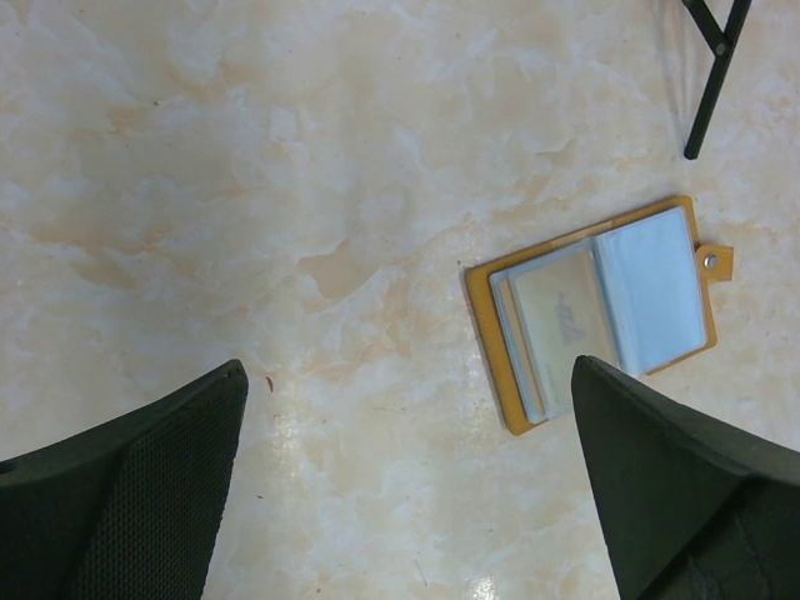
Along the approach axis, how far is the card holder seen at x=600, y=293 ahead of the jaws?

approx. 0.133 metres

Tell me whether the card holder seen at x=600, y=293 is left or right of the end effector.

right

